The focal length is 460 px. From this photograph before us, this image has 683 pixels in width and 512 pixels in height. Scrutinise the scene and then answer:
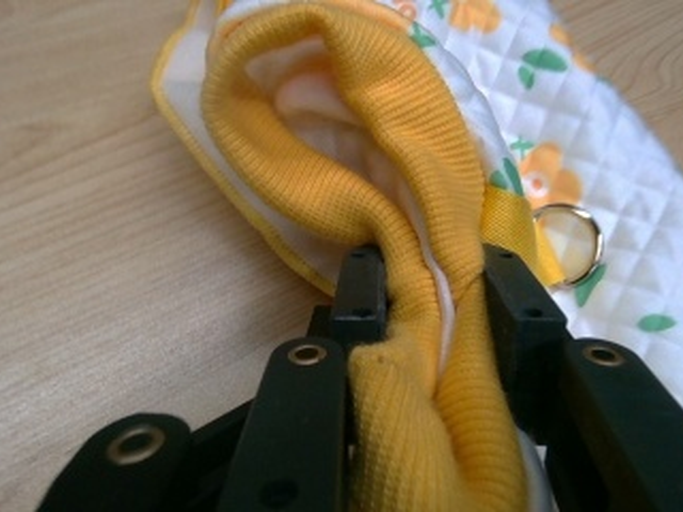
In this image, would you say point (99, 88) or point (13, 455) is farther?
point (99, 88)

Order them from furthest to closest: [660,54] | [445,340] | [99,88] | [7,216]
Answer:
[660,54]
[99,88]
[7,216]
[445,340]

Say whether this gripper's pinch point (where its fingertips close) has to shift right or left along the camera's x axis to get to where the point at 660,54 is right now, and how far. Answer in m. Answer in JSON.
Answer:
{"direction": "right", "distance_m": 0.141}

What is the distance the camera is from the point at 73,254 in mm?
129

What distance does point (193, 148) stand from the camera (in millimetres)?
128

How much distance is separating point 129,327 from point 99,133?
0.213 feet

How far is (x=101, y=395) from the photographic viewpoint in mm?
113

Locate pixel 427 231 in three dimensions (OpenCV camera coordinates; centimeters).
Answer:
(1.7, -0.5, 9.2)

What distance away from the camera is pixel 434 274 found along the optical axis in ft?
0.301

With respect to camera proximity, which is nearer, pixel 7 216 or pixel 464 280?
pixel 464 280

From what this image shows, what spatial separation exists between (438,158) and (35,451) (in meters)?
0.107

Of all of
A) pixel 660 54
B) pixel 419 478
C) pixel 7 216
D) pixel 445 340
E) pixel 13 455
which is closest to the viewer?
pixel 419 478

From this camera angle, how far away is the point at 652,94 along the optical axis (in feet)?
0.662

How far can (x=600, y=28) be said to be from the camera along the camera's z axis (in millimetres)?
221

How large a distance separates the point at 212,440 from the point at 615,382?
0.057m

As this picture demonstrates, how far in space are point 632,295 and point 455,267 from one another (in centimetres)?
6.9

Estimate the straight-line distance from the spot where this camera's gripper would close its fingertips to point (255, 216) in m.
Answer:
0.047

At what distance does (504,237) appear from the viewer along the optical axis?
0.357 ft

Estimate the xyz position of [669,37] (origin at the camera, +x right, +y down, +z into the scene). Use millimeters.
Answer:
(173, -116, 229)

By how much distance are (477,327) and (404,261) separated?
0.064 ft

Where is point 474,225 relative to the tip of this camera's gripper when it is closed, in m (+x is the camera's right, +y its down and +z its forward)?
(0.008, -0.014, -0.018)

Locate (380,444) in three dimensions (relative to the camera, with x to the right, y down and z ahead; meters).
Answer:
(0.005, 0.026, 0.063)

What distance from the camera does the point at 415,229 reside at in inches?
3.73

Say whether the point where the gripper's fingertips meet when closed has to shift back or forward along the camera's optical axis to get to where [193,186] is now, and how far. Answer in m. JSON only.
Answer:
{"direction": "forward", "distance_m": 0.032}

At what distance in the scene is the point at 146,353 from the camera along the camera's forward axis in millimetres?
119

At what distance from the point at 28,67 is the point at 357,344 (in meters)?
0.149
